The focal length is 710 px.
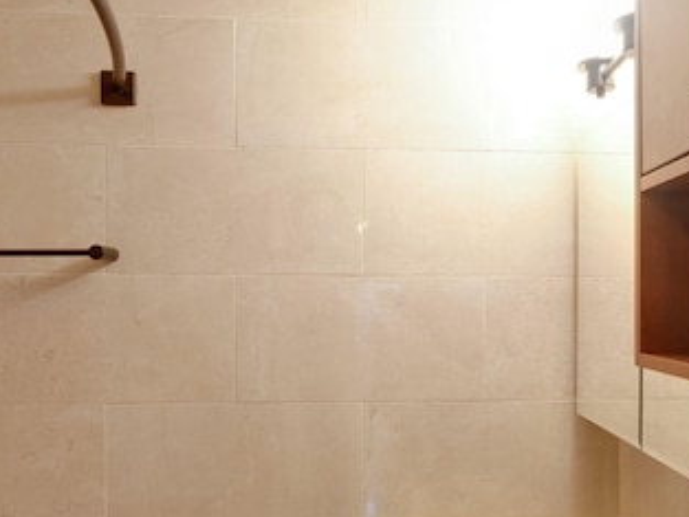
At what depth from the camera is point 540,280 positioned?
1.79 meters

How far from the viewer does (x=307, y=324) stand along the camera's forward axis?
5.95 ft

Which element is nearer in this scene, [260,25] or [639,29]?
[639,29]

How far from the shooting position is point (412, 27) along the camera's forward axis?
1842 millimetres

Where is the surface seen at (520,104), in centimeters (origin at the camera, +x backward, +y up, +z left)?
(-181, 40, -46)

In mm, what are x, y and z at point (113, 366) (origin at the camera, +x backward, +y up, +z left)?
(-1834, -272, 562)

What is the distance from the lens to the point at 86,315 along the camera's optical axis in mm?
1845

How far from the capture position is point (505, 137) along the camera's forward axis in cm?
181

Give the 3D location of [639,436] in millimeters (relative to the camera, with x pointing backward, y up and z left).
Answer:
(-1299, -349, -577)

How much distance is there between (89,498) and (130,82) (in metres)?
1.03

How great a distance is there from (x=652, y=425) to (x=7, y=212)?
5.20ft

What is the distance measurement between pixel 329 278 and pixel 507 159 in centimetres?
55

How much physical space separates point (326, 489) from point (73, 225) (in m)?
0.91

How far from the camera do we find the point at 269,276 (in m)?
1.83

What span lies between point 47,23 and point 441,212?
42.5 inches

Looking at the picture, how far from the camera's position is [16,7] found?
1.91 metres

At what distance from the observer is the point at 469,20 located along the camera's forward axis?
1.83 meters

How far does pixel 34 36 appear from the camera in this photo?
190 cm

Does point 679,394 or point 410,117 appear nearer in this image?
point 679,394

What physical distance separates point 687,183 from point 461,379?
0.94 metres
